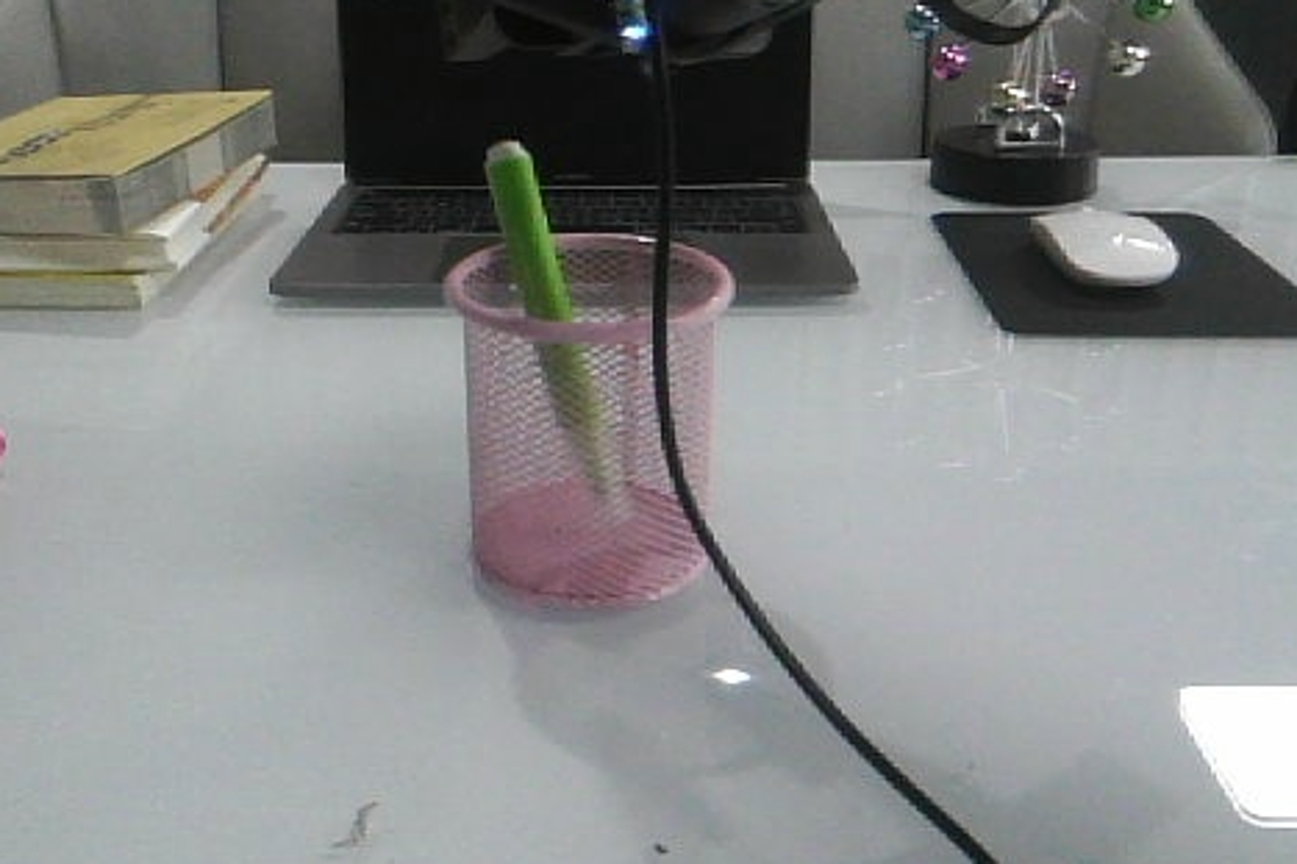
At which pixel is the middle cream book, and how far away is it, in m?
(159, 240), 0.698 m
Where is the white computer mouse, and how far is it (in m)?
(1090, 245), 0.703 m
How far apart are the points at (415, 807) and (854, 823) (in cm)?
11.3
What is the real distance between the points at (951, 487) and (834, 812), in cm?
19.3
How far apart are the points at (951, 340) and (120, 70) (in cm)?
85.7
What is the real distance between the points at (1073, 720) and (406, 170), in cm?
61.6
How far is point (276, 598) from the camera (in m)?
0.45
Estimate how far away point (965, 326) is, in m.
0.67
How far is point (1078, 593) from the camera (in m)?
0.45
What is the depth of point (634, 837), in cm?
34.4
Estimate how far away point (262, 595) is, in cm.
45.1
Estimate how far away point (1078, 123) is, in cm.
108.8
